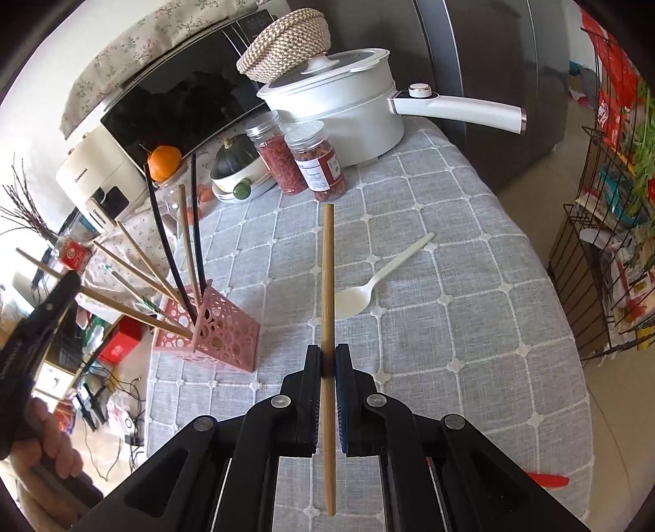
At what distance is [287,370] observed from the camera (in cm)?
26.3

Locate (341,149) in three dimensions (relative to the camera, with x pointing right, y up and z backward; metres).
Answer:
(0.019, 0.216, -0.352)

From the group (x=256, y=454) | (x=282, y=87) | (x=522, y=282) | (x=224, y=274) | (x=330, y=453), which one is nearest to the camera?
(x=256, y=454)

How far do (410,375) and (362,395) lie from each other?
0.155m

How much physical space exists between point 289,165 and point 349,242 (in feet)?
0.563

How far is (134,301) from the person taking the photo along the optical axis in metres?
0.620

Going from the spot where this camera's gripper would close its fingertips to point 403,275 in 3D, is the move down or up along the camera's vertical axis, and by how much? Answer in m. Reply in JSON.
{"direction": "up", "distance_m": 0.050}

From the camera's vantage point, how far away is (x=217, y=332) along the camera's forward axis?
234 mm

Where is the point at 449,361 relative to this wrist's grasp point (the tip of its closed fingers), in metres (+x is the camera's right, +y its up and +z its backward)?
(0.111, -0.032, -0.080)

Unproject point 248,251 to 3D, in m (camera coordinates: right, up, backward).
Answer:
(-0.128, 0.057, -0.381)

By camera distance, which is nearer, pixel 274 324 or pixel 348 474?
pixel 348 474

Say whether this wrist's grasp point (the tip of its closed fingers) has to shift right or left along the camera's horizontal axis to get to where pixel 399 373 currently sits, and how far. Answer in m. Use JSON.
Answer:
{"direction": "right", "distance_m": 0.065}

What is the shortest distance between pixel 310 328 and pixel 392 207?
195 millimetres

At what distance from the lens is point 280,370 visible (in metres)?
0.267

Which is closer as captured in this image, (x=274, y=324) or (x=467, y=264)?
(x=467, y=264)

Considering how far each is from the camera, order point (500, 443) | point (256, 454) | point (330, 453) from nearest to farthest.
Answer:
point (256, 454)
point (330, 453)
point (500, 443)

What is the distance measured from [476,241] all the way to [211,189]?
54.4cm

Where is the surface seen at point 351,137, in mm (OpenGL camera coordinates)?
(34, 229, -335)

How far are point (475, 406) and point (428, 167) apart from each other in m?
0.336

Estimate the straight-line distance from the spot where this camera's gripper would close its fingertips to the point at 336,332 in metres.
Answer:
0.139

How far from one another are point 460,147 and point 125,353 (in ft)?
4.718

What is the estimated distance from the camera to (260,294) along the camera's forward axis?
331mm

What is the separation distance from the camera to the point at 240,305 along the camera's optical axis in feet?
1.093

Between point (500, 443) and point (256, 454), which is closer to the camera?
point (256, 454)

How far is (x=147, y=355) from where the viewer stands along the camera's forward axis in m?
0.812

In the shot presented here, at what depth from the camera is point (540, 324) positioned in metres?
0.185

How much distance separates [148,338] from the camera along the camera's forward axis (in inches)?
33.63
